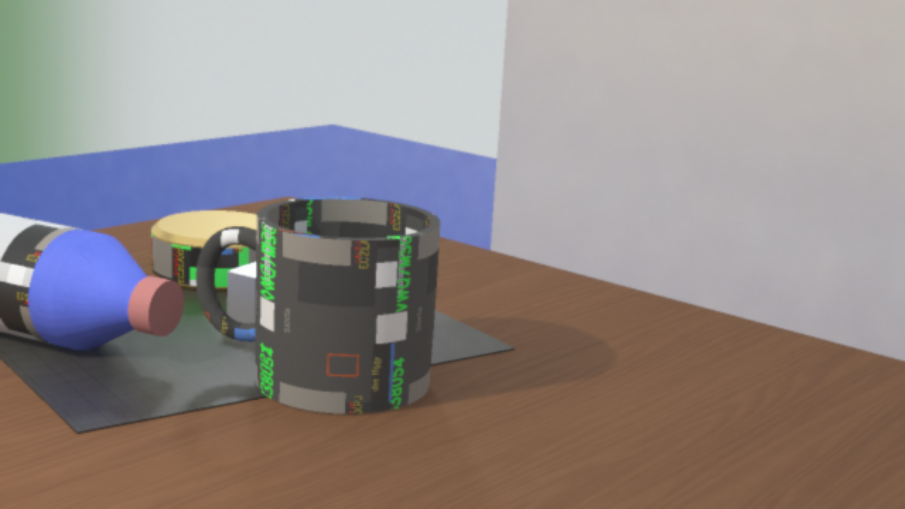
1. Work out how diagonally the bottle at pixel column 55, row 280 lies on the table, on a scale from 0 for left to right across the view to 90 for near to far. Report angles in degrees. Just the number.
26
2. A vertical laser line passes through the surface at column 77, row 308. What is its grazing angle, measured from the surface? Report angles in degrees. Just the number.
1
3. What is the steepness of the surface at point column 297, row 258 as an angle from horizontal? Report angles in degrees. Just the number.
90
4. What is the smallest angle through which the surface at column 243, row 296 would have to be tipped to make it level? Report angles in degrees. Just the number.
90
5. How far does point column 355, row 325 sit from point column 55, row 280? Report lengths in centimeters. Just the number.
17
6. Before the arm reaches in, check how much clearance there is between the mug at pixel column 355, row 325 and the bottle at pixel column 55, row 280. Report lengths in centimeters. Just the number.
1
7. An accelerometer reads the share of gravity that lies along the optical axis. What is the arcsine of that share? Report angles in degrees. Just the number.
15
